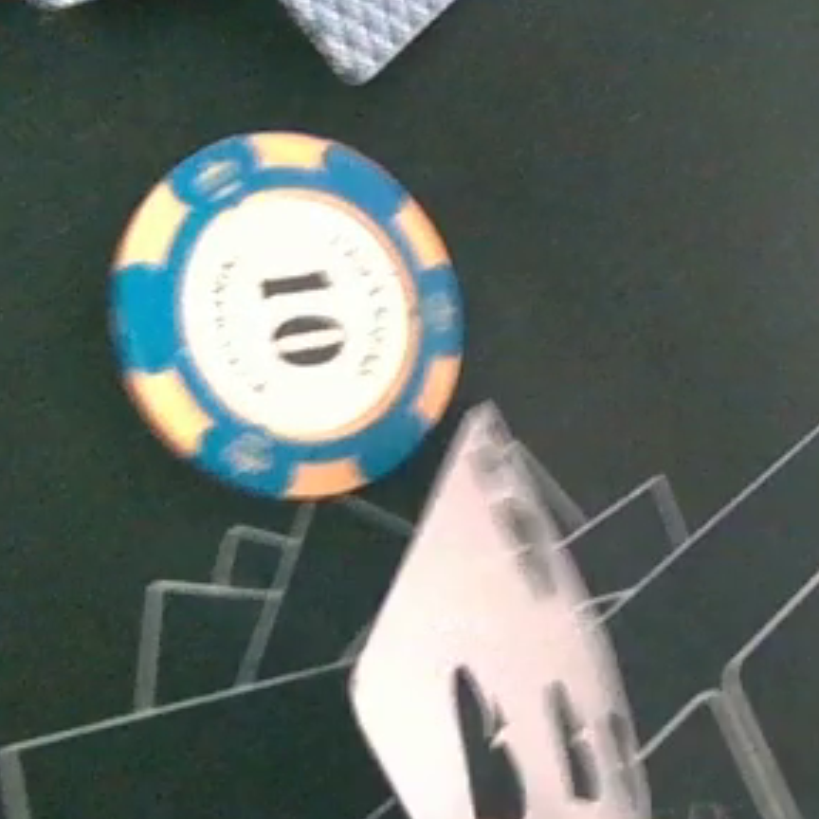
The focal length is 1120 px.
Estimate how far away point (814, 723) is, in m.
0.183
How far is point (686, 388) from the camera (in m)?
0.168
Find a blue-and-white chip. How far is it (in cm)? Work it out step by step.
Position in the image: (282, 288)
Edges: (156, 187), (413, 445)
Apparent size = sqrt((413 - 156)^2 + (445 - 187)^2) = 364 px
True size: about 3.9 cm
Depth = focal length * true size / apparent size = 1120 * 3.9 / 364 = 12.0 cm
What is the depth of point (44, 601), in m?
0.110
